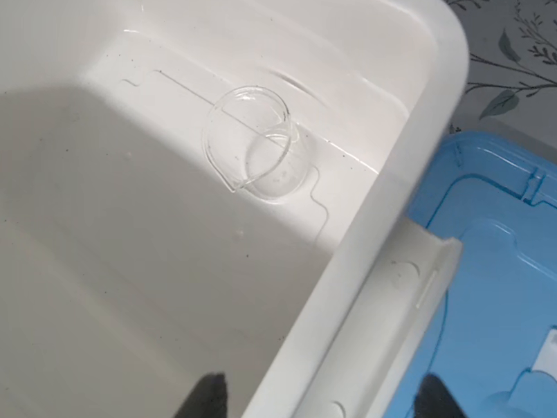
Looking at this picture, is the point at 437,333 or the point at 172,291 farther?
the point at 172,291

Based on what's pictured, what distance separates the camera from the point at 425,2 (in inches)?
6.48

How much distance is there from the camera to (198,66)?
0.381 m

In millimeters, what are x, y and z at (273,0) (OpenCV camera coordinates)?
(-2, -100, 225)

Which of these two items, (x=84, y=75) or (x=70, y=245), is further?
(x=84, y=75)

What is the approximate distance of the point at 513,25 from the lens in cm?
32.8

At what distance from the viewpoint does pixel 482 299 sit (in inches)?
11.61

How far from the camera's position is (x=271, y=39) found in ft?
0.891

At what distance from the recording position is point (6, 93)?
36.3 centimetres

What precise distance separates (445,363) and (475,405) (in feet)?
0.085

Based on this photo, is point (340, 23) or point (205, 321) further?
point (205, 321)

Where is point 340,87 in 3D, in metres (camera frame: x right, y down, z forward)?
(0.037, -0.068, 0.265)

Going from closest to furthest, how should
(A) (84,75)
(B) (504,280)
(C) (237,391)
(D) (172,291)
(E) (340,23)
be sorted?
1. (E) (340,23)
2. (B) (504,280)
3. (C) (237,391)
4. (D) (172,291)
5. (A) (84,75)

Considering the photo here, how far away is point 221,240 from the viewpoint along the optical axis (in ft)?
1.142

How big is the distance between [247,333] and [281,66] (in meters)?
0.168

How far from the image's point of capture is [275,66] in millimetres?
306

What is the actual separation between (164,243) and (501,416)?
0.802 ft

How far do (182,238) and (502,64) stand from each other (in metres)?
0.267

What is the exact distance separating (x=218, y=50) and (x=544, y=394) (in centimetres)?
30.0

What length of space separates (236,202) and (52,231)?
14.7cm

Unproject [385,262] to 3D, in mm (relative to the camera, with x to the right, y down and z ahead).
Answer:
(42, 18, 182)

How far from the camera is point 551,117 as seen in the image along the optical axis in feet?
1.013

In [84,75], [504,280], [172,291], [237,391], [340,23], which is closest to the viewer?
[340,23]
